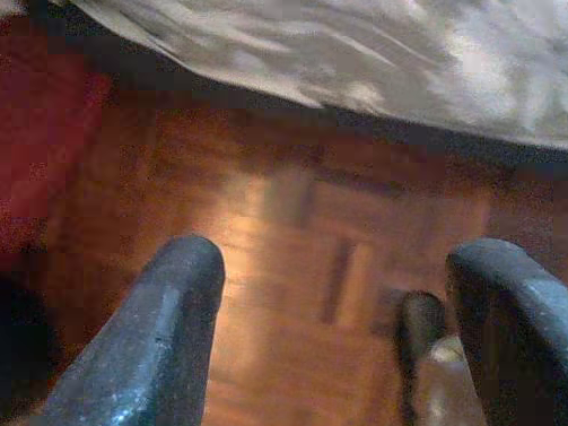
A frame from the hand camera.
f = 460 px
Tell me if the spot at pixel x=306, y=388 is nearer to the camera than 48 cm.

No

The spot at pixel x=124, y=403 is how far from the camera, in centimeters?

Its depth is about 5.5 cm.

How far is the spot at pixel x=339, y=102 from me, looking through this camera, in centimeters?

Maybe 47.9 cm.

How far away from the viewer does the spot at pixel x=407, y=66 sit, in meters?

That's 0.391 m.

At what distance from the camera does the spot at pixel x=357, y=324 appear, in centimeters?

The spot at pixel x=357, y=324 sits about 64.8 cm away.

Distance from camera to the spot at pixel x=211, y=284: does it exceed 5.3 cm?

Yes

